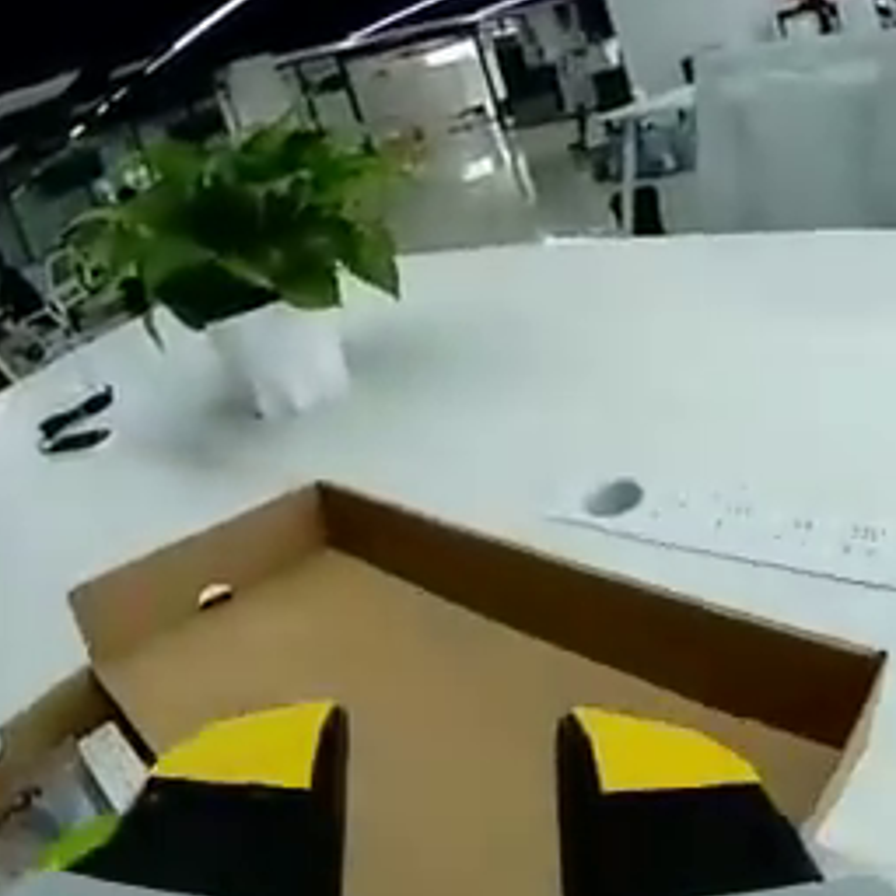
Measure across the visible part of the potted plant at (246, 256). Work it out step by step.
True size: about 24.5 cm
Edges: (195, 326), (334, 138)
Apparent size = sqrt((334 - 195)^2 + (326 - 138)^2) = 234 px
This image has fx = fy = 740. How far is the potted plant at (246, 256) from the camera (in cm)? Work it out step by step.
Distance = focal length * true size / apparent size = 740 * 24.5 / 234 = 77.5 cm
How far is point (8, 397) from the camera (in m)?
1.421
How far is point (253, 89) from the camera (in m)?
5.057
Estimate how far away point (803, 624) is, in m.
0.319
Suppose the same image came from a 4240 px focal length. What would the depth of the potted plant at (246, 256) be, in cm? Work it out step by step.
Distance = focal length * true size / apparent size = 4240 * 24.5 / 234 = 443.9 cm
